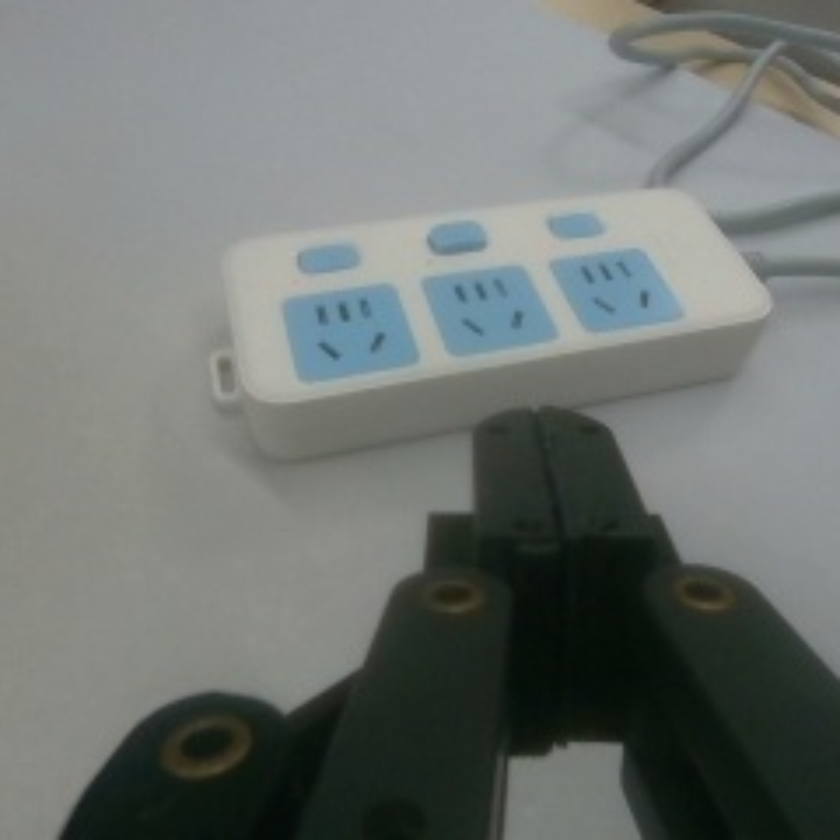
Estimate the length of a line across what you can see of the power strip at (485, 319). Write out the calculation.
Real span ~ 17.6 cm
Endpoints: (214, 357), (758, 282)
Span in pixels = sqrt((758 - 214)**2 + (357 - 282)**2) = 549 px
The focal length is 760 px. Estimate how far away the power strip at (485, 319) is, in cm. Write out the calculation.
Distance = focal length * real span / span in pixels = 760 * 17.6 / 549 = 24.4 cm
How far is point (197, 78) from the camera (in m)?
0.35
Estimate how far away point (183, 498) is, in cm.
21.4
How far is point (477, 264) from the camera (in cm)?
24.2
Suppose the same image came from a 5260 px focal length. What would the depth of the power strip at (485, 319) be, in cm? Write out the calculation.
Distance = focal length * real span / span in pixels = 5260 * 17.6 / 549 = 168.6 cm
